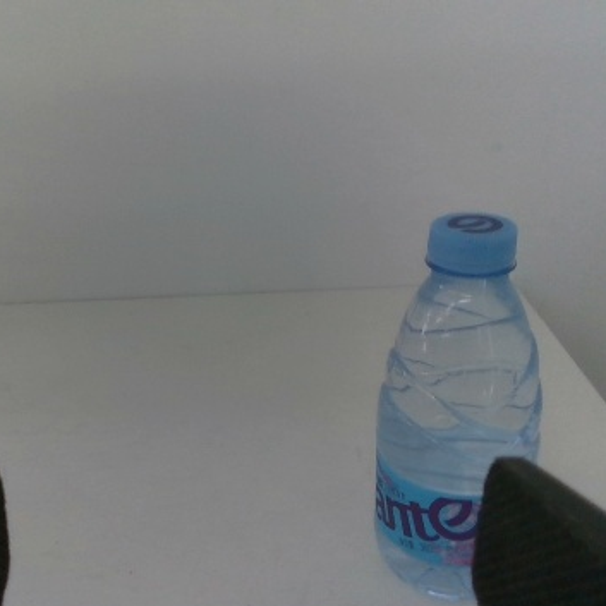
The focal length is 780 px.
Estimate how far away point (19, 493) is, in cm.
41.4
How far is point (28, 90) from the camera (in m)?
0.582
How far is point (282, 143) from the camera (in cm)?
59.3
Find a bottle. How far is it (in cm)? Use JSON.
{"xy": [459, 412], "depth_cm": 29.2}
